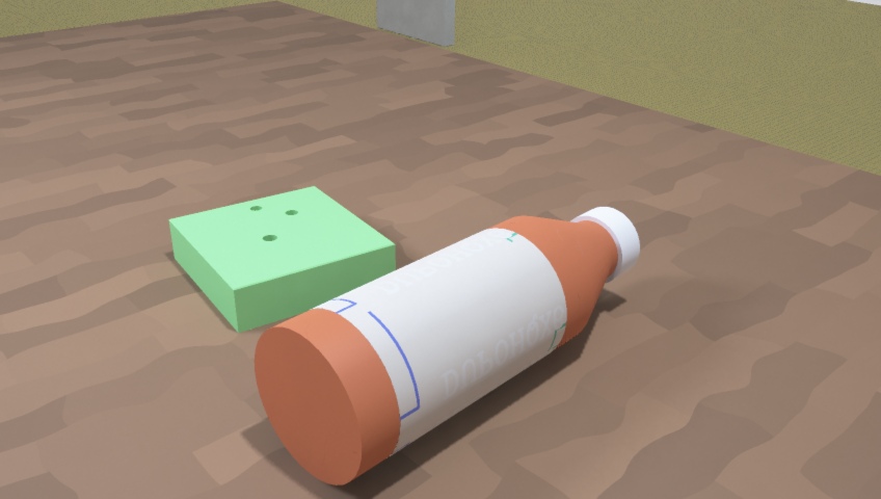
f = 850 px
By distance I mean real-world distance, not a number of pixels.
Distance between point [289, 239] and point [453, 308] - 127 millimetres
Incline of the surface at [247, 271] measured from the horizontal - 0 degrees
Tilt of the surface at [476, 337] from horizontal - 63 degrees
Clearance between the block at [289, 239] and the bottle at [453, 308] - 45 millimetres
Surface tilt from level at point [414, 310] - 25 degrees
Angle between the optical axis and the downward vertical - 63 degrees
